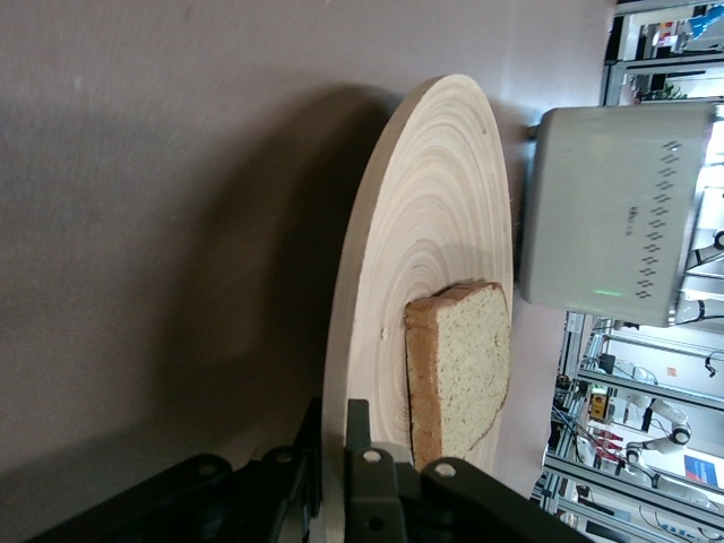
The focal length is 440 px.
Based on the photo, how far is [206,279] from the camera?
0.144 meters

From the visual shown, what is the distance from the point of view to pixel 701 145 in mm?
436

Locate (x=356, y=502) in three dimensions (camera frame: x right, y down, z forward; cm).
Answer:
(-0.2, 4.8, 9.2)

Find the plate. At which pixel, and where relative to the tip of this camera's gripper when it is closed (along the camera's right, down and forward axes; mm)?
(417,260), offset (40, -71, 89)

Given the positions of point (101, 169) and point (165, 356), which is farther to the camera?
point (165, 356)

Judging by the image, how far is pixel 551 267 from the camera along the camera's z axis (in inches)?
20.82

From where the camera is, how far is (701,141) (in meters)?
0.436

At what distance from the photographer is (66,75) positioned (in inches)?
3.98

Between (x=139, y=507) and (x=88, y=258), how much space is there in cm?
6.1

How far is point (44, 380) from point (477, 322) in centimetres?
24.7

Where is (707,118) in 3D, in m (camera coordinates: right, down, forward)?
(0.346, -0.160, 0.440)

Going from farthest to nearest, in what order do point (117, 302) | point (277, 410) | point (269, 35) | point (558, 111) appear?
1. point (558, 111)
2. point (277, 410)
3. point (269, 35)
4. point (117, 302)

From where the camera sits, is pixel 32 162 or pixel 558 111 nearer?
pixel 32 162

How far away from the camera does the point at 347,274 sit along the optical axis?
5.50 inches

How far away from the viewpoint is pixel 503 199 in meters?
0.326

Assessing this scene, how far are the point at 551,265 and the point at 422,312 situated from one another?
339 millimetres

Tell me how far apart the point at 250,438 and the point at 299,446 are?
58 mm

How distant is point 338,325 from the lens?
138 millimetres
